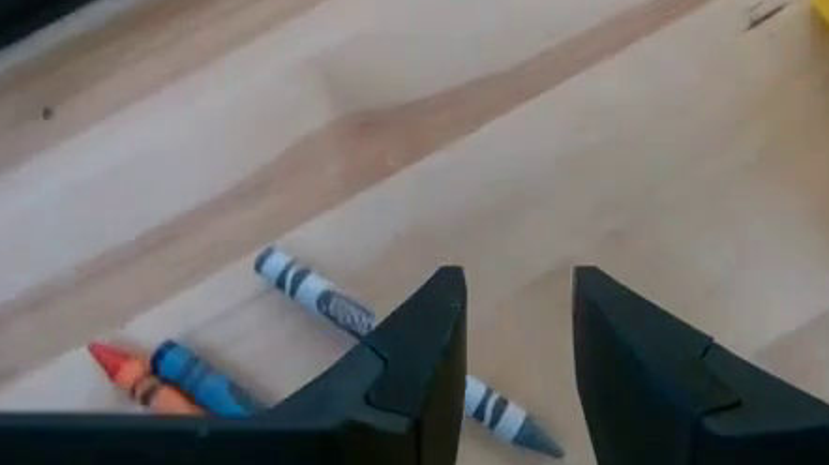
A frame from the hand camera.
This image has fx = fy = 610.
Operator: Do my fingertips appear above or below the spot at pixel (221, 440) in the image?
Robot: above
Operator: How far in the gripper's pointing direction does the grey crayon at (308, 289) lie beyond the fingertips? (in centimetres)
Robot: 4.6 centimetres
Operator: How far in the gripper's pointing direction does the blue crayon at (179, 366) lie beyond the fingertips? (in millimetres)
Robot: 34 millimetres
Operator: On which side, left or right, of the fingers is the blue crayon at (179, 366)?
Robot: left
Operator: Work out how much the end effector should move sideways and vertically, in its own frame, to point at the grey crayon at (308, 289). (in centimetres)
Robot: 5.3 centimetres left / 2.4 centimetres down
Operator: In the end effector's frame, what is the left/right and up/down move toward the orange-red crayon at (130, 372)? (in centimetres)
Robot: 9.8 centimetres left / 4.2 centimetres down
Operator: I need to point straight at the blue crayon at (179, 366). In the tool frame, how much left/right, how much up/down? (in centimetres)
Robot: 8.5 centimetres left / 3.9 centimetres down
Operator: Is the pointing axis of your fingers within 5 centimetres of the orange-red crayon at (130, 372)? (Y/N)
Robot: N
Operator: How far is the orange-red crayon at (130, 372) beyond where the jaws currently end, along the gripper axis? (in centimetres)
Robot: 3.4 centimetres
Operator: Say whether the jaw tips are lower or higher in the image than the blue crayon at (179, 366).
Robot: higher
